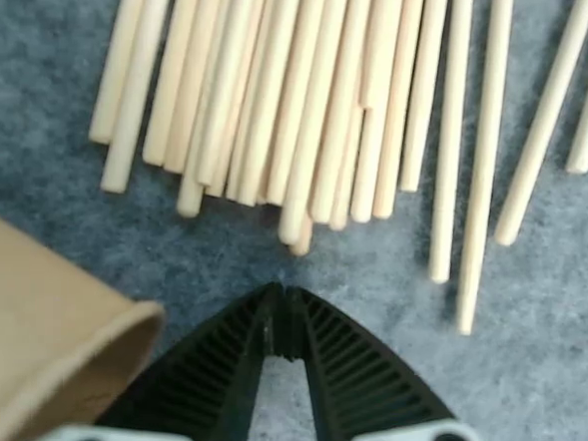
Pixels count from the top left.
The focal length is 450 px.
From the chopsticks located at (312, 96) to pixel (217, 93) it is 2.7 centimetres.
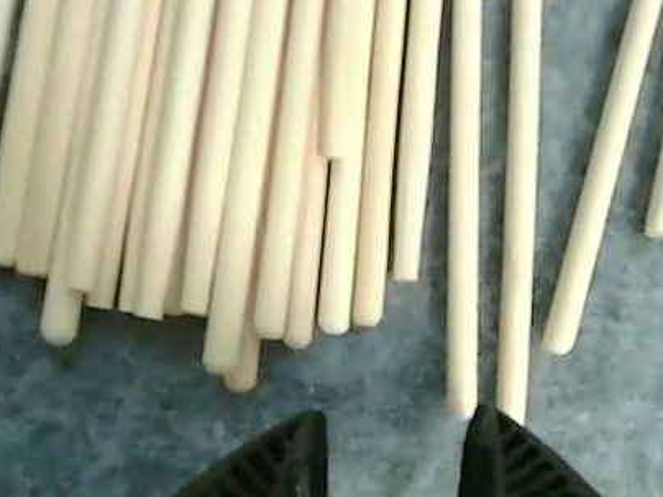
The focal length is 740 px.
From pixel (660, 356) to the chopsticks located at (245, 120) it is 10.1 centimetres.
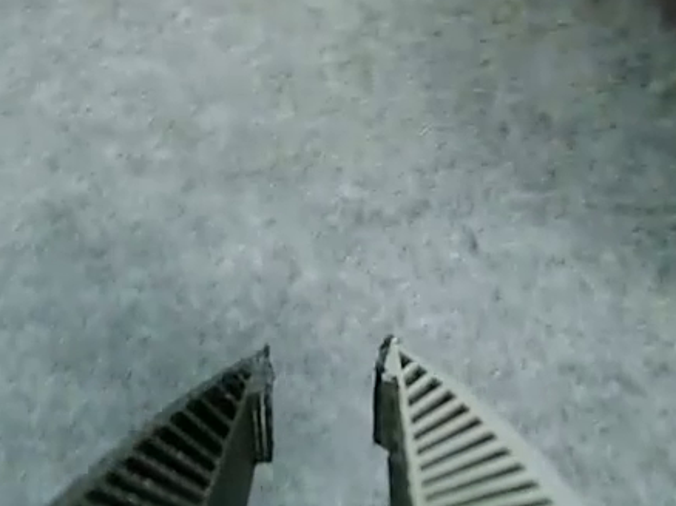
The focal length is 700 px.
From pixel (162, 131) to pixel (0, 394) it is 10.8 centimetres.
